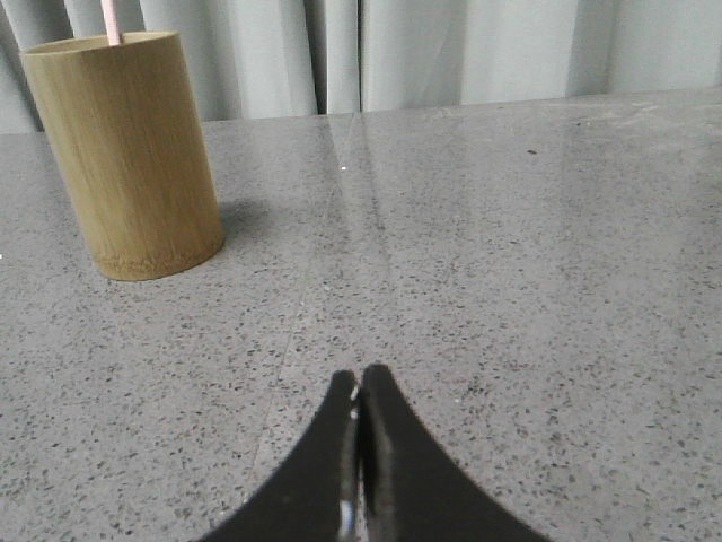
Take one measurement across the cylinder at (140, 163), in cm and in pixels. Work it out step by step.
True size ≈ 14.8 cm
Opposite edges: (95, 36), (179, 272)
Size in pixels = sqrt((179 - 95)^2 + (272 - 36)^2) = 251 px
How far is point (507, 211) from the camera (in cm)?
37.2
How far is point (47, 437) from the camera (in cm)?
22.0
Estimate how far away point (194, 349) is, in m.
0.26
